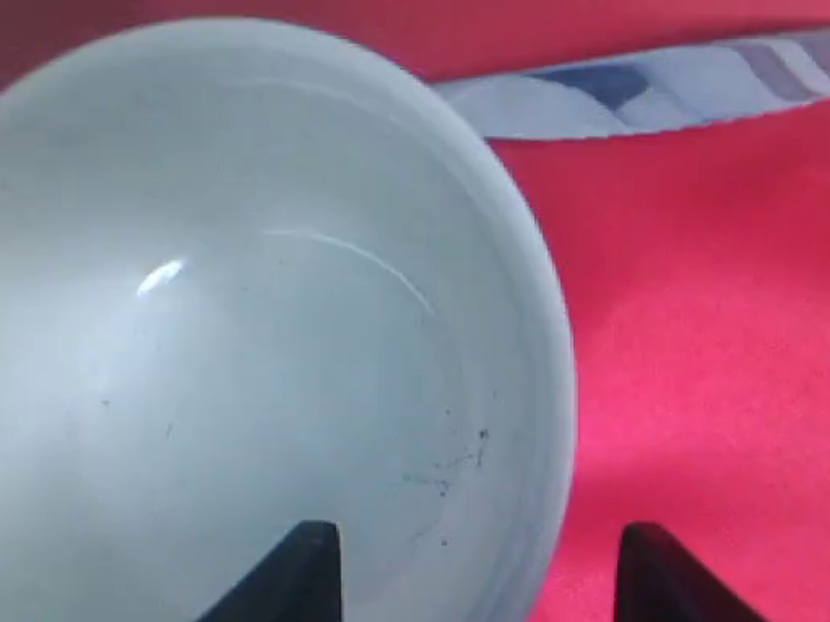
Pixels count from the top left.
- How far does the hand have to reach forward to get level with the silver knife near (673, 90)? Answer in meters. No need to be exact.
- 0.07 m
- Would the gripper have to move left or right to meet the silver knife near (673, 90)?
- right
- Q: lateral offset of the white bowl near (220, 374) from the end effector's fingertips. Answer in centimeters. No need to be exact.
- 6 cm left
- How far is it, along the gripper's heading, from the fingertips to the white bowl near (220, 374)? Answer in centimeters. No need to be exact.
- 6 cm
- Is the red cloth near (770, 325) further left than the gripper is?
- no
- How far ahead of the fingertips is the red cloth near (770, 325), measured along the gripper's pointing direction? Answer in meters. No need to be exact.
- 0.05 m
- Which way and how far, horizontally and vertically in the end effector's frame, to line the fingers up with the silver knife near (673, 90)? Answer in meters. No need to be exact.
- 0.04 m right and 0.07 m up
